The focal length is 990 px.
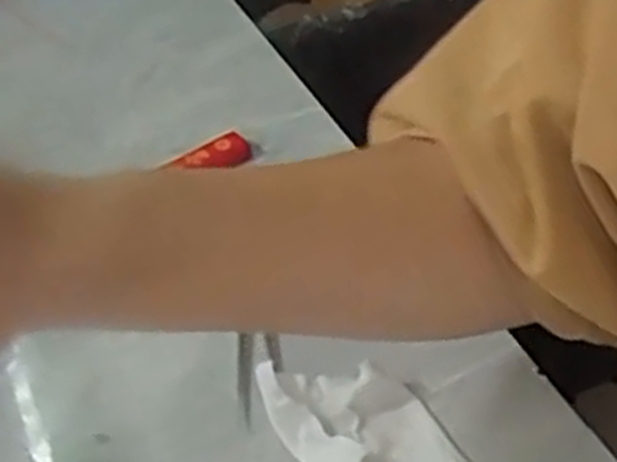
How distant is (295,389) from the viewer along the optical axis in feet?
1.25

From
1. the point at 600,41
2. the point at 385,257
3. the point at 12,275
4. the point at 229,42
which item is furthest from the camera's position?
the point at 229,42

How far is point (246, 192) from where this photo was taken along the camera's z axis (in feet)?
0.88

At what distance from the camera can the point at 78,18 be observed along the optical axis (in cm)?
61.7

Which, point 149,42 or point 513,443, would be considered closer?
point 513,443

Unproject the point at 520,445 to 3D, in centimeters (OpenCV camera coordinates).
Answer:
(8.1, 8.2, 37.2)

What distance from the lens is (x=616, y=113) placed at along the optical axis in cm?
26.7

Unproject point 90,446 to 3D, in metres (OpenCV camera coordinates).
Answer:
(-0.086, 0.085, 0.386)

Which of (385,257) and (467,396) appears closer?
(385,257)

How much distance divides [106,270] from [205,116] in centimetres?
30.2

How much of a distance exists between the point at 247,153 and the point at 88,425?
0.18 meters

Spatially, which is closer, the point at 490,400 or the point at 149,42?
the point at 490,400

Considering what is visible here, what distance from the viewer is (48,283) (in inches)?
9.00

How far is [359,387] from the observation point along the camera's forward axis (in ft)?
1.25

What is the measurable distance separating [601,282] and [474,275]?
0.04m

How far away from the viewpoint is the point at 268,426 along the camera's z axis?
0.39 metres

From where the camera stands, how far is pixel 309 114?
0.53 meters

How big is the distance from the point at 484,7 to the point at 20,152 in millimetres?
261

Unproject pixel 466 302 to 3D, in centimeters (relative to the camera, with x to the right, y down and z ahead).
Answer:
(5.2, 2.4, 32.7)

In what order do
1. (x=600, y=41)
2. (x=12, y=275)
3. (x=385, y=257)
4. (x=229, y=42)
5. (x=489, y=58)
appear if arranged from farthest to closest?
(x=229, y=42)
(x=489, y=58)
(x=385, y=257)
(x=600, y=41)
(x=12, y=275)

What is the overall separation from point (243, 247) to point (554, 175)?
9.8 centimetres

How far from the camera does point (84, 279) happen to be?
0.772ft

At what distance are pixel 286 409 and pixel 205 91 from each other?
23.4 centimetres
